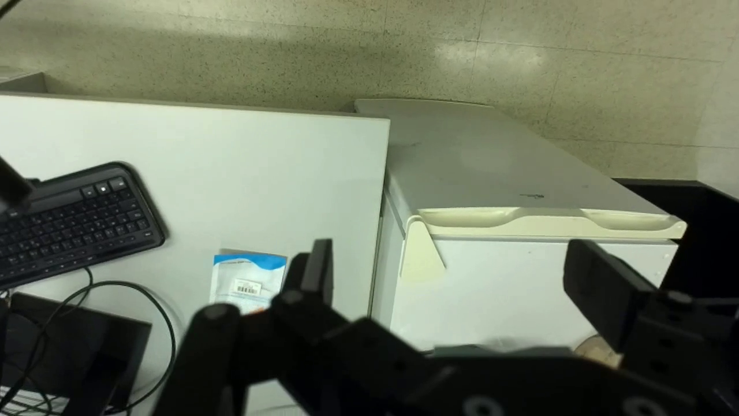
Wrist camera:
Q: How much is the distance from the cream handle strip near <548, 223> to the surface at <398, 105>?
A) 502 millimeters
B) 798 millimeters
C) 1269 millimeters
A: B
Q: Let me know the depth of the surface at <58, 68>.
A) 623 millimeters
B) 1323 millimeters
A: B
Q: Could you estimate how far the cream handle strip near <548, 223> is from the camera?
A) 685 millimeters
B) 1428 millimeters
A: A
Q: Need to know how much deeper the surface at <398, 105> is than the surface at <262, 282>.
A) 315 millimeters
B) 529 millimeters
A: B
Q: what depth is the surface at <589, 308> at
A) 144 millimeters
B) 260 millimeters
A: A
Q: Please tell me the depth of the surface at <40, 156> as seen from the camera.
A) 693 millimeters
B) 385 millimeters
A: A
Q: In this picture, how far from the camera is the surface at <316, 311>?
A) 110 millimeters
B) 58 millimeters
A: A
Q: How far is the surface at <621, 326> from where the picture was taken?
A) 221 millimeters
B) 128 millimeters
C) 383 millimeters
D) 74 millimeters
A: B
